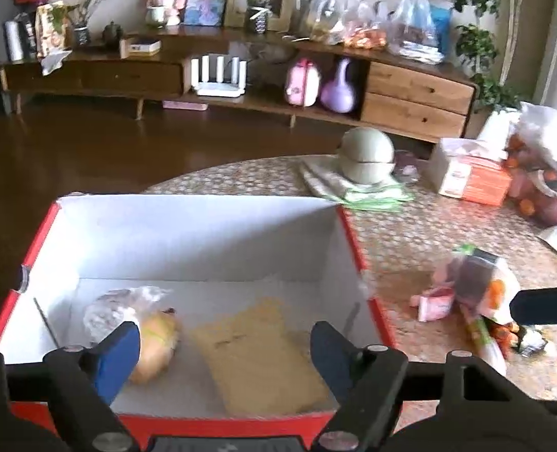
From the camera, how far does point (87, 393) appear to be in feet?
0.231

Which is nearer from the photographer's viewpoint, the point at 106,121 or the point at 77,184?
the point at 77,184

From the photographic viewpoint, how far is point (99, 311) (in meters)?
0.275

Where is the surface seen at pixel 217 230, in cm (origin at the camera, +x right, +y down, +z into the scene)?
(-5.7, 0.5, 36.1)

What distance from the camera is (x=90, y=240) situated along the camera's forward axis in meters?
0.347

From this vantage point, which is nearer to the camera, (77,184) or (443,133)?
(77,184)

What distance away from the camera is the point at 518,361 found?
0.355 meters

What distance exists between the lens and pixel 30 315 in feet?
0.815

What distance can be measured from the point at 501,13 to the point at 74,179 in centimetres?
204.9

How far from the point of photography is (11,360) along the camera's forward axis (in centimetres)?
21.0

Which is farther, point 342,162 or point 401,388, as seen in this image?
point 342,162

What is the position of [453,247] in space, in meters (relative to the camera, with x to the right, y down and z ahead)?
(0.246, 0.028, 0.503)

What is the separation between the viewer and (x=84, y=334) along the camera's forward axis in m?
0.322

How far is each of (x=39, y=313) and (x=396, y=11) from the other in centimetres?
180.8

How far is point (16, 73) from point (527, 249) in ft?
7.612

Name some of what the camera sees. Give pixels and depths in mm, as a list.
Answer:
- orange tissue box (472, 174): 576 mm
- folded cloth (376, 193): 564 mm
- yellow round pack (157, 341): 284 mm
- flat brown packet (260, 357): 282 mm

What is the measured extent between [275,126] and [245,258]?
1.607 m

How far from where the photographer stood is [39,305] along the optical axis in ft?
0.867
